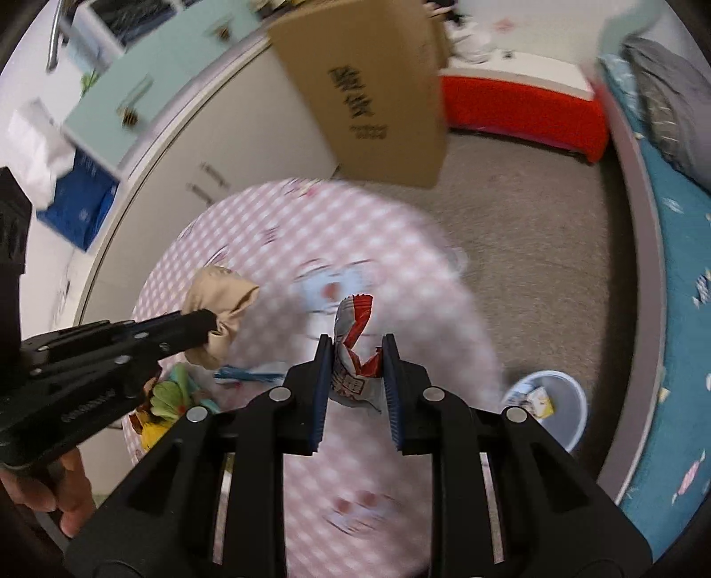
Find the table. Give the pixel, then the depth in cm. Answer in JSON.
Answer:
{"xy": [276, 231], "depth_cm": 32.0}

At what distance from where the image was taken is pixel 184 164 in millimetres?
598

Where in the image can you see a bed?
[676, 249]

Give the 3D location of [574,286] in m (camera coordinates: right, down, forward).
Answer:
(0.794, 0.043, 0.774)

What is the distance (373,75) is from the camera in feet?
2.268

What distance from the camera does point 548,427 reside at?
1.879 ft

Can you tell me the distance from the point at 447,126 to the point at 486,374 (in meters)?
1.251

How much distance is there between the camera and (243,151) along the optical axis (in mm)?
765

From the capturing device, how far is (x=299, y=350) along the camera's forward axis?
250 mm

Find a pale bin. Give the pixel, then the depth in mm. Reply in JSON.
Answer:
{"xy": [545, 400], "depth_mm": 603}

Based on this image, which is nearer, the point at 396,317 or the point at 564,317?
the point at 396,317

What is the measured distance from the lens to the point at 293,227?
31.3 centimetres

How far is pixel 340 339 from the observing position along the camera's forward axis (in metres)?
0.115

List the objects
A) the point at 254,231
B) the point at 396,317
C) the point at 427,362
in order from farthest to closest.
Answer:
the point at 254,231, the point at 396,317, the point at 427,362

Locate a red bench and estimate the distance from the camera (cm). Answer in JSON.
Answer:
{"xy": [520, 111], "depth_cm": 86.7}

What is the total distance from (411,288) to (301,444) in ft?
0.616

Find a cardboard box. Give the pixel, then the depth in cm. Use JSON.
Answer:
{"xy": [369, 94], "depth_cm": 77.1}

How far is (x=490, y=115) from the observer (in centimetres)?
96.7

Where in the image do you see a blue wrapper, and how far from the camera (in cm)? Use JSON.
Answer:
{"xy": [249, 375], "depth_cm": 25.1}

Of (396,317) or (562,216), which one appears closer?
(396,317)

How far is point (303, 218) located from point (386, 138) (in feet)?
2.644

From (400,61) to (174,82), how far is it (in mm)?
675

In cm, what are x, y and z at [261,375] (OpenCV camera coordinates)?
(-9.4, 9.9, 24.5)
